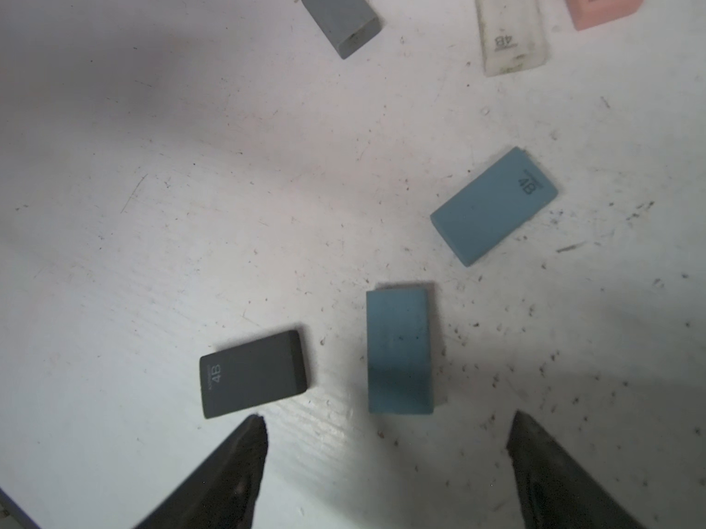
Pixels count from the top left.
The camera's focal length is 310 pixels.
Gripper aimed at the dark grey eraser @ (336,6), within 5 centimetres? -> No.
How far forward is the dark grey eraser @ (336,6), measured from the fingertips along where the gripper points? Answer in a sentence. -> That'd be 13.1 centimetres.
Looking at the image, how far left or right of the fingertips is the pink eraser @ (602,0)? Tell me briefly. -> 9.0 centimetres right, more or less.
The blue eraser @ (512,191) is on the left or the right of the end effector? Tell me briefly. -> My answer: right.
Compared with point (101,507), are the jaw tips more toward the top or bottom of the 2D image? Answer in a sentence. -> The jaw tips are closer to the top edge than point (101,507).
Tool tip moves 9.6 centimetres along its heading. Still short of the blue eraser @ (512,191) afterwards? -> No.
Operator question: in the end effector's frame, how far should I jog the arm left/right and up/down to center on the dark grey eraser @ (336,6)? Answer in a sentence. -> Shift 2.7 centimetres left and 12.2 centimetres up.
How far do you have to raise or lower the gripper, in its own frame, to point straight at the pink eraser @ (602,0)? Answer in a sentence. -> It's 11.8 centimetres up in the gripper's frame.
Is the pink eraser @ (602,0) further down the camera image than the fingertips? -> No.
